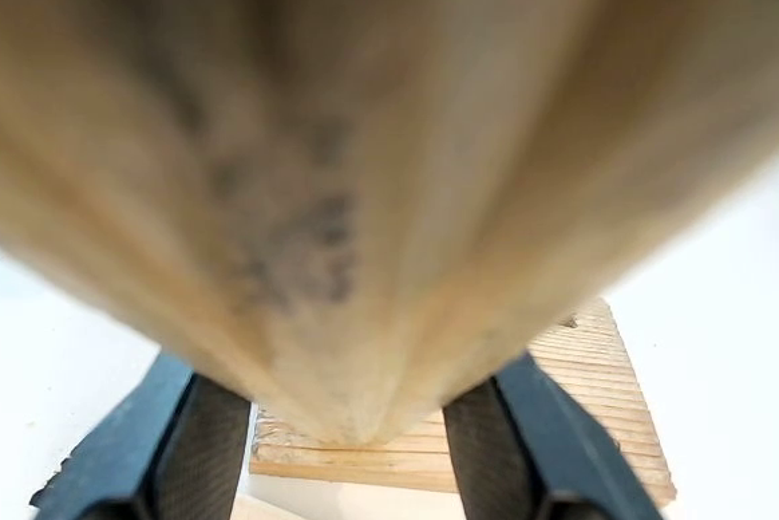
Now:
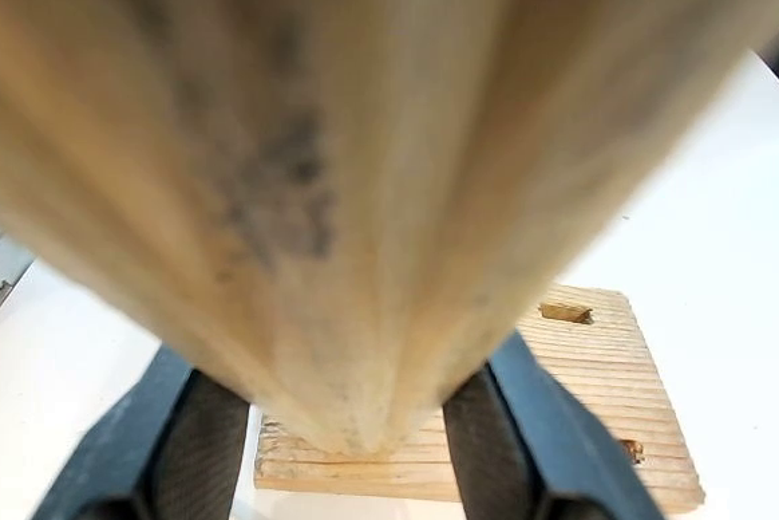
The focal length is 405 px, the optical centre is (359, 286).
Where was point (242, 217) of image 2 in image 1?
moved
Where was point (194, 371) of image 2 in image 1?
on the gripper
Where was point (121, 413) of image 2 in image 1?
on the gripper
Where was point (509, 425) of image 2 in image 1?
on the gripper
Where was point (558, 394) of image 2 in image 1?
on the gripper
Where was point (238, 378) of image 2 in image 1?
on the gripper
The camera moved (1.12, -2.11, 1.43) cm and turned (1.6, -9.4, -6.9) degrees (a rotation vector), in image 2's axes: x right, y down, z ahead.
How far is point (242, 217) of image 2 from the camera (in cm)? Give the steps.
Same point in image 1: it moved, so can't triangulate
Depth by eye ≈ 4.4 cm
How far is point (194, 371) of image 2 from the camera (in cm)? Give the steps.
Same point in image 1: it moves with the camera, so can't triangulate
Depth by eye ≈ 6.8 cm
